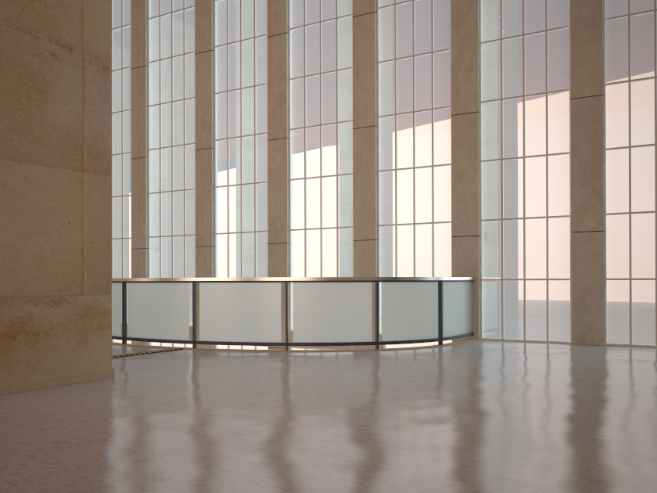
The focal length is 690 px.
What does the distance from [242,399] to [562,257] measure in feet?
38.3

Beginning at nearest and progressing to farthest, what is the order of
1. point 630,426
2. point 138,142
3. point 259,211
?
1. point 630,426
2. point 259,211
3. point 138,142

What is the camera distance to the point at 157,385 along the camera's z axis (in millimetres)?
11075

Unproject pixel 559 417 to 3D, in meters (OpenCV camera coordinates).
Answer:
(2.83, 2.09, 8.41)

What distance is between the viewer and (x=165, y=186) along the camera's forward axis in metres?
26.2

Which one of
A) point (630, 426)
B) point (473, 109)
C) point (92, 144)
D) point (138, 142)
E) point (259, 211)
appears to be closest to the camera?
point (630, 426)

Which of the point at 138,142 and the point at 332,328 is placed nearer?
the point at 332,328

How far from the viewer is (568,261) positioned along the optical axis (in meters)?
18.4

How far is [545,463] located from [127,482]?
3713mm

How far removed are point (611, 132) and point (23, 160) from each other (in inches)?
556

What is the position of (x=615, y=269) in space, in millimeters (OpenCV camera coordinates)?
(7370, 597, 17791)

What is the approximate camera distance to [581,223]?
18.2m

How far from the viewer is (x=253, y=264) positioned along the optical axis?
2390 centimetres

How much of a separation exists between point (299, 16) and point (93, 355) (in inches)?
603

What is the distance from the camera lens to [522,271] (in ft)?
62.5

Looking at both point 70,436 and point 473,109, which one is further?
point 473,109

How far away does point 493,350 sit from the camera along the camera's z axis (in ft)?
54.5

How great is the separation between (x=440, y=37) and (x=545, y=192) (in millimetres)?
5616

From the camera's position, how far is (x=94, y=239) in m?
11.8

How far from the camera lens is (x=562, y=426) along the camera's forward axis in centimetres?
786

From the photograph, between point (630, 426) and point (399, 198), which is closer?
point (630, 426)

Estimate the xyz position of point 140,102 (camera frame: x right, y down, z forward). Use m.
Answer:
(-7.25, -5.52, 26.89)

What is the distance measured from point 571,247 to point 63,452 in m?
14.8
